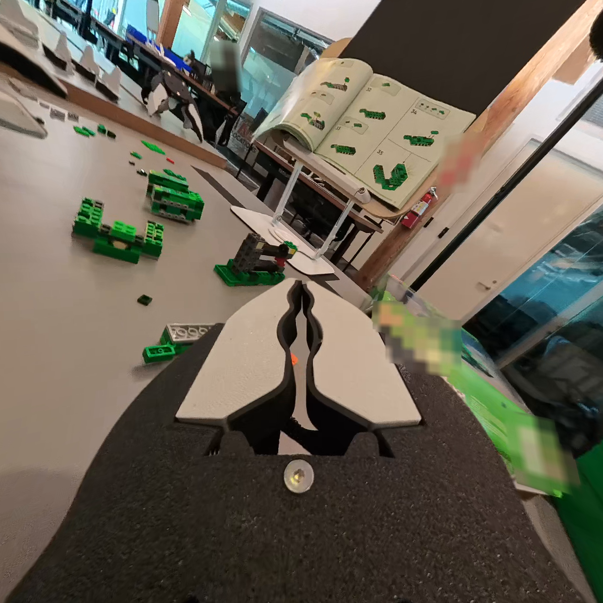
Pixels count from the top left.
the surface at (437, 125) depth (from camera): 0.405 m
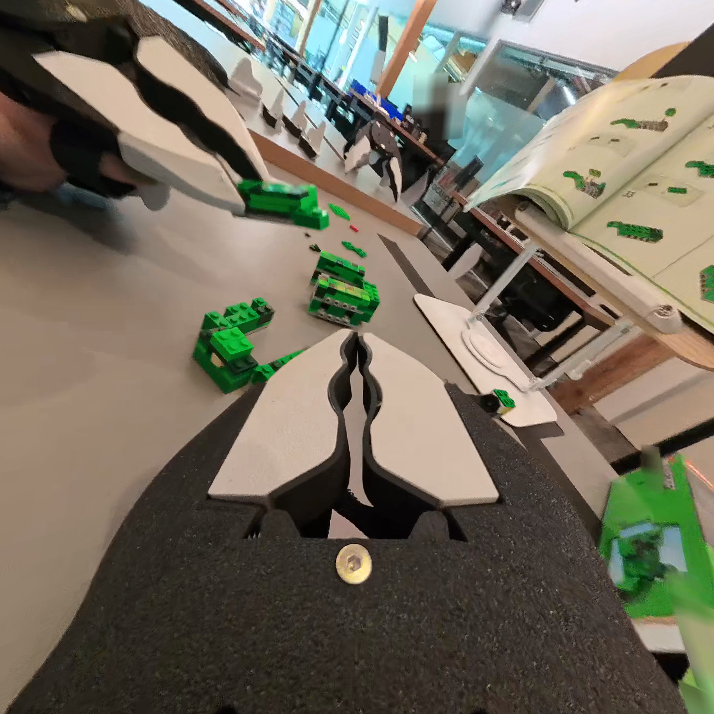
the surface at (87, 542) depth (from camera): 0.105 m
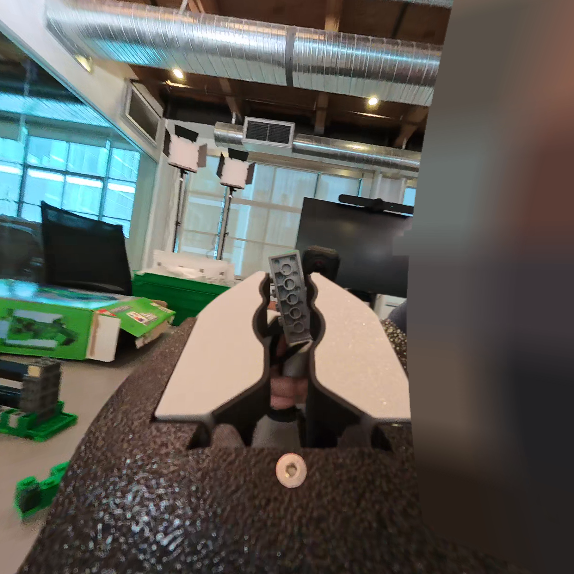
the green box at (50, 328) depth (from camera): 0.357 m
